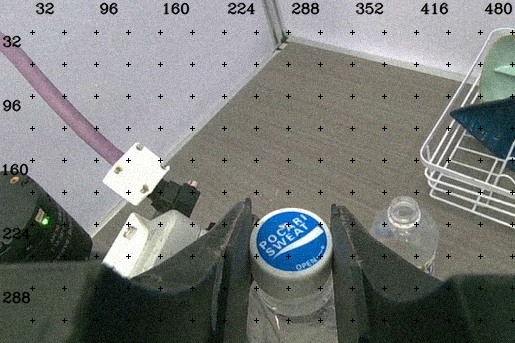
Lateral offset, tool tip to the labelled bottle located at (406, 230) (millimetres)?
right by 102 mm
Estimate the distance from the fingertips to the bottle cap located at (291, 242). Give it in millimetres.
22 mm
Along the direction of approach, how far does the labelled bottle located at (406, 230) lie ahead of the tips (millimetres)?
106 mm
